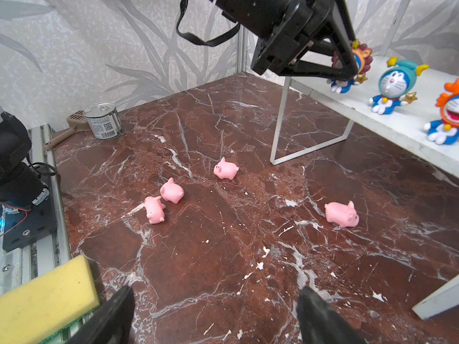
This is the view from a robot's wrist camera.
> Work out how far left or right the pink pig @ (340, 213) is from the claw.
Right by 7.8 inches
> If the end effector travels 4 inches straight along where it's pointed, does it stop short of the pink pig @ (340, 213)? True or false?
True
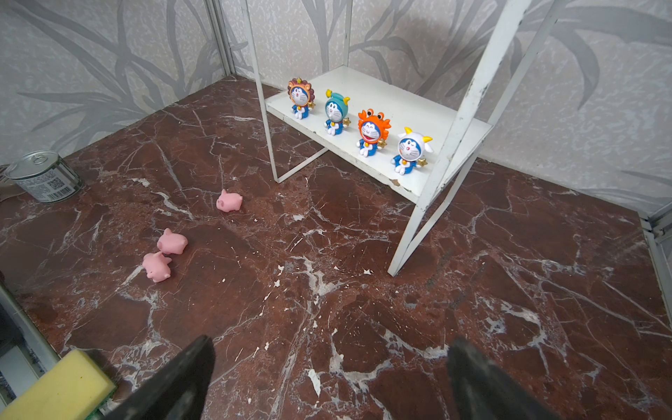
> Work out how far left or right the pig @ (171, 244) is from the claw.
Left by 9.7 inches
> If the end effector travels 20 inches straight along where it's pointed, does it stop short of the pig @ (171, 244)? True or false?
False
